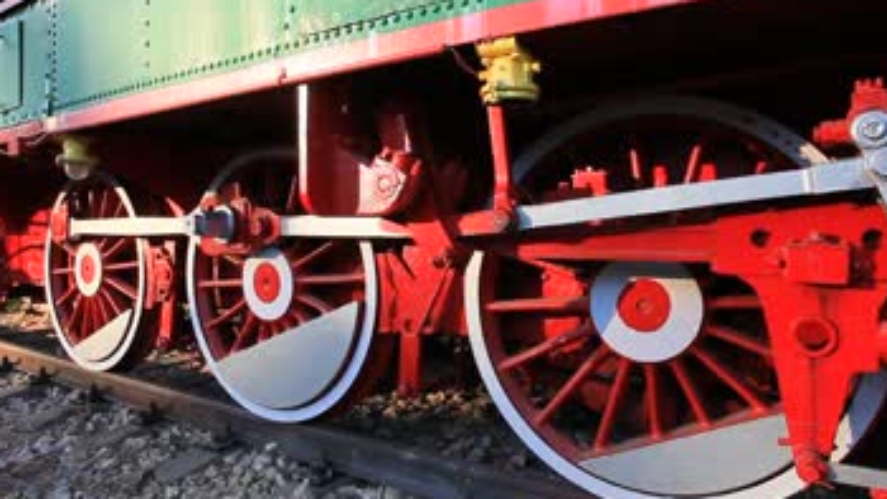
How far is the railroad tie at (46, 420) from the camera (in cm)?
410.9
